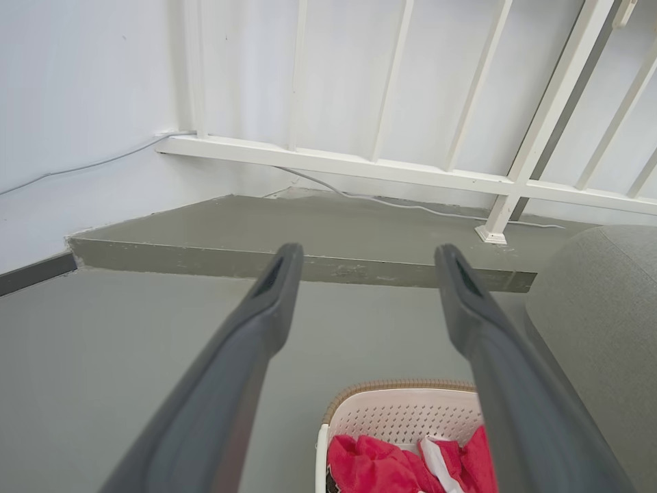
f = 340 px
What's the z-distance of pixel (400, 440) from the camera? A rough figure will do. Approx. 49 cm.
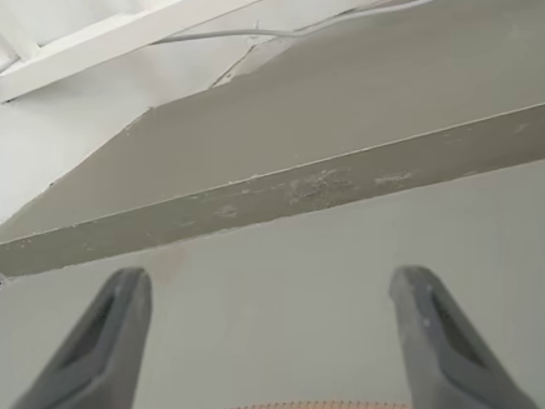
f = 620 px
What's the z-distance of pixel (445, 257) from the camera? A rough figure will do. Approx. 63 cm.
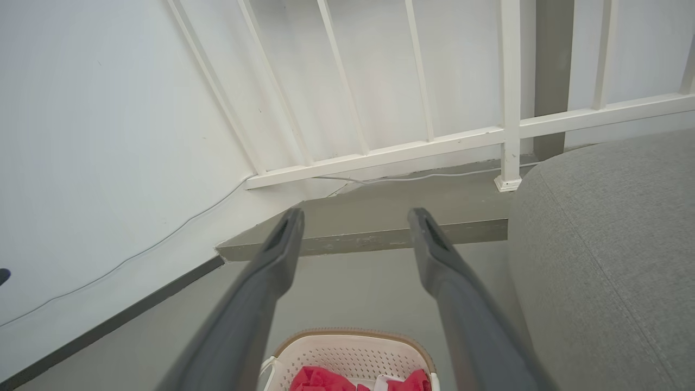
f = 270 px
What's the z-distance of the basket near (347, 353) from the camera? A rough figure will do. Approx. 47 cm.
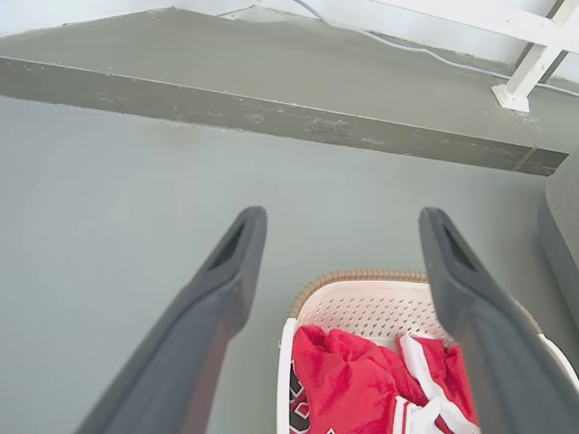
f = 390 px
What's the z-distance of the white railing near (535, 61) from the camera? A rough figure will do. Approx. 71 cm.
